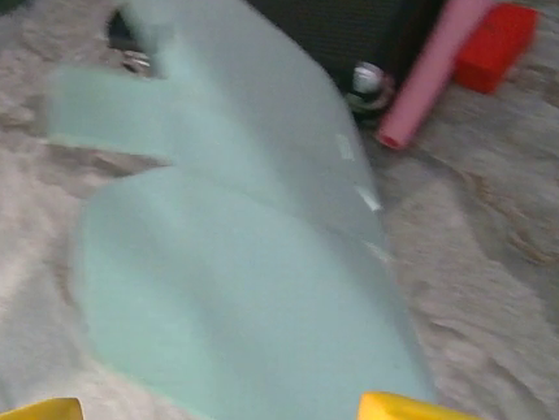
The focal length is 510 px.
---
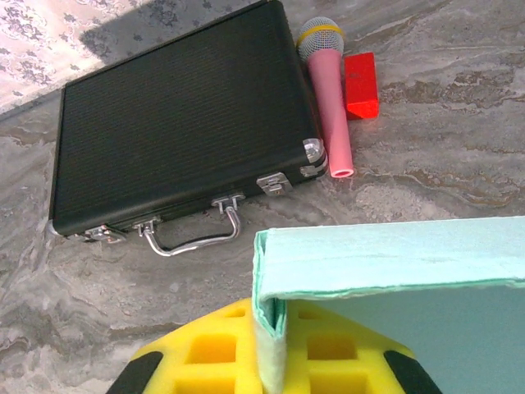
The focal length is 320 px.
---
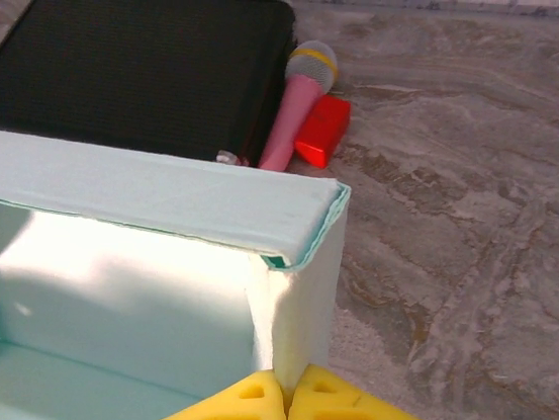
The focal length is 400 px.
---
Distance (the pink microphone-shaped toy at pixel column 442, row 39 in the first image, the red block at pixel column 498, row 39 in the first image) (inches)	1.5
